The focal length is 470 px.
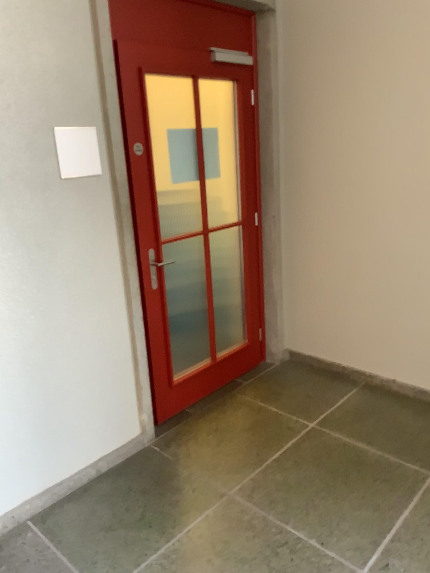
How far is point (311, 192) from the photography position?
3.19 m

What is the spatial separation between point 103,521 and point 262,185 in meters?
2.29

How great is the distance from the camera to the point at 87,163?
7.13 ft

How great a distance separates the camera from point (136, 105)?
235cm

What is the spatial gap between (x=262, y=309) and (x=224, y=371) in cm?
56

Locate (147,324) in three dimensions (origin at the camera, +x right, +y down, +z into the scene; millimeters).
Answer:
(-375, 251, 2648)

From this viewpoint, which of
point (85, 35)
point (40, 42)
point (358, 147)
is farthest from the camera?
point (358, 147)

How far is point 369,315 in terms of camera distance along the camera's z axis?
3092 millimetres

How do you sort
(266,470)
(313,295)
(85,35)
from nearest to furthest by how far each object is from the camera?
1. (85,35)
2. (266,470)
3. (313,295)

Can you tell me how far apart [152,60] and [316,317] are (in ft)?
6.61

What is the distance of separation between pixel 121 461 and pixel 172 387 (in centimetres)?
56

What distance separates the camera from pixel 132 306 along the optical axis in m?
2.48

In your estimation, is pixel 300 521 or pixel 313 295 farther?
pixel 313 295

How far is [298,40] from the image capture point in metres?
2.97

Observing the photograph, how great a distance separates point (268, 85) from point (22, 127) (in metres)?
1.80

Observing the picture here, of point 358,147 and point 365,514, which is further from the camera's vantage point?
point 358,147

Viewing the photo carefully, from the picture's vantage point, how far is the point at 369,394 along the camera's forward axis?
3.03 meters

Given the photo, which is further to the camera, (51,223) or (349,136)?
(349,136)

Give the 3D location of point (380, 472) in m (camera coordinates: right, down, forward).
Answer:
(0.82, 0.95, 2.30)

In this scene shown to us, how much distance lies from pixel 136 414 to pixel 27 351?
79cm

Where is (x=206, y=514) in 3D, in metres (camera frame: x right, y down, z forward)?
(-0.04, 1.05, 2.10)

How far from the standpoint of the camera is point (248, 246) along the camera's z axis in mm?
3252

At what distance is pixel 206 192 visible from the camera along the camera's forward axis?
333 centimetres
